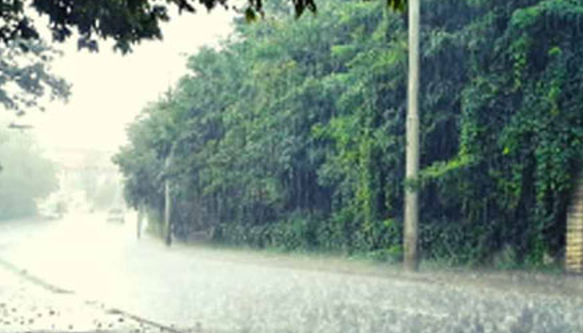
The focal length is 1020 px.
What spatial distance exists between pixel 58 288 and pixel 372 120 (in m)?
7.18

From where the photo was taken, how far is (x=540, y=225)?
11233mm

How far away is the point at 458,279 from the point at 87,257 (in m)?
4.74

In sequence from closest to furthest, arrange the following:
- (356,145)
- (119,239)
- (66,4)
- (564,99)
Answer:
1. (66,4)
2. (119,239)
3. (356,145)
4. (564,99)

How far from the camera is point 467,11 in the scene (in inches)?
547

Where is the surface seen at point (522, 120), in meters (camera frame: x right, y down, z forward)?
(3.33, -0.66, 14.62)

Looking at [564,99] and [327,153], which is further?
[564,99]

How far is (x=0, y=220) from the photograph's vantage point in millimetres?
11661

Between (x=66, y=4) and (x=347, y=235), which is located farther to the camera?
(x=347, y=235)

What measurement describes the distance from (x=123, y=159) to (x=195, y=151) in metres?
1.36

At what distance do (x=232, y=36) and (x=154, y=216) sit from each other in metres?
2.23

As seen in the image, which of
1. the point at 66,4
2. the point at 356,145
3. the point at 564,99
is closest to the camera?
the point at 66,4

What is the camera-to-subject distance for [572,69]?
12.6m

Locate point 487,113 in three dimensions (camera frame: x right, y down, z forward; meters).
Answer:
(2.44, -0.65, 12.62)

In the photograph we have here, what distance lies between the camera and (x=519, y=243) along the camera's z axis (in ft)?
38.9

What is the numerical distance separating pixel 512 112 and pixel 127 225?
6.49 metres

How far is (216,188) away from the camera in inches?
388

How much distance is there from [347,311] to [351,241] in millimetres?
1449

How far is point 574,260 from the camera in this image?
11.9 meters

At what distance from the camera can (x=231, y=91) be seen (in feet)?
32.0

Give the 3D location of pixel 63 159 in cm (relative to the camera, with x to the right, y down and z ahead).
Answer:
(-193, -6, 865)

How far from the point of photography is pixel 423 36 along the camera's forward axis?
13.9 meters
